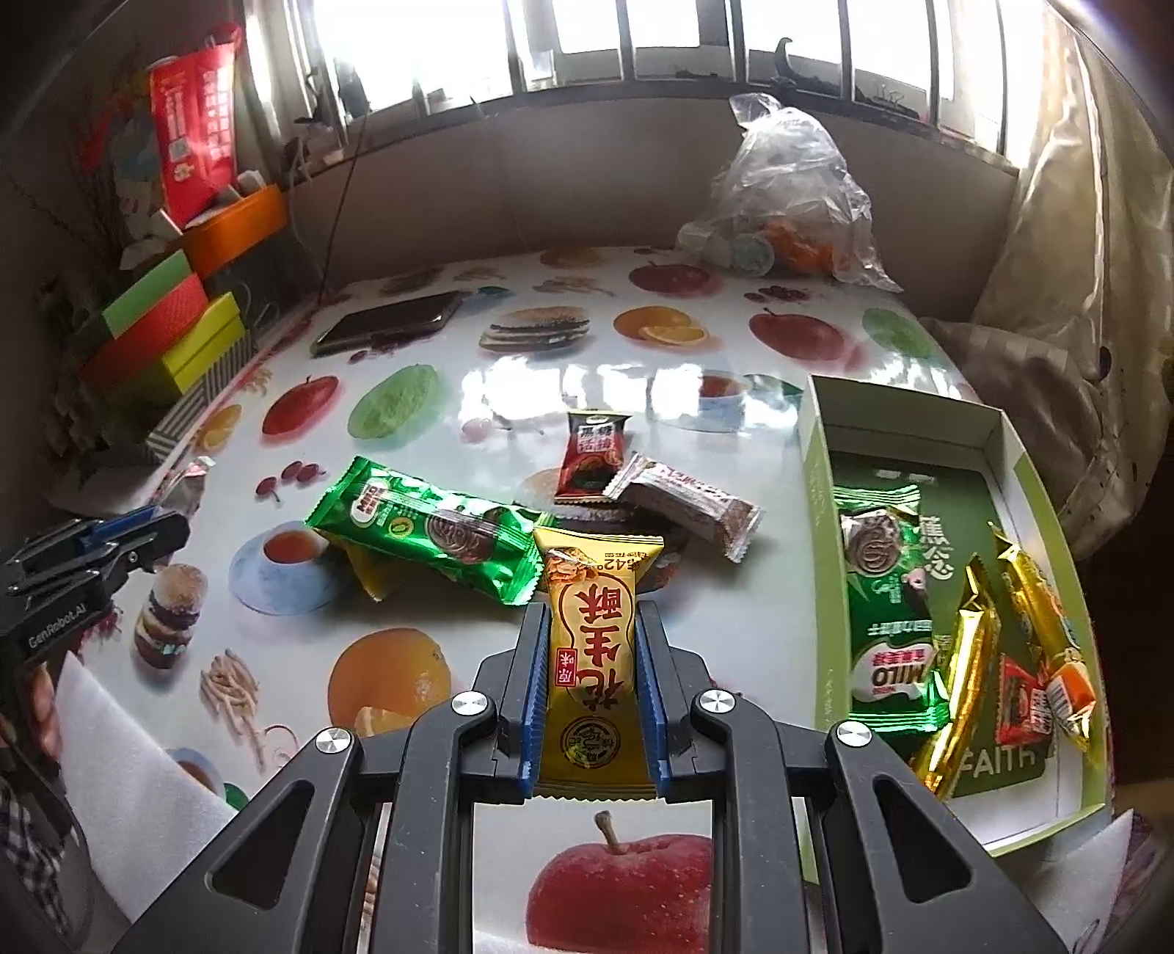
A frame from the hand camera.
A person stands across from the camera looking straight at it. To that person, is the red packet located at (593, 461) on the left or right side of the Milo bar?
right
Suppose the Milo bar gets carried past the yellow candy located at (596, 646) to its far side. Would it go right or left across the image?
left
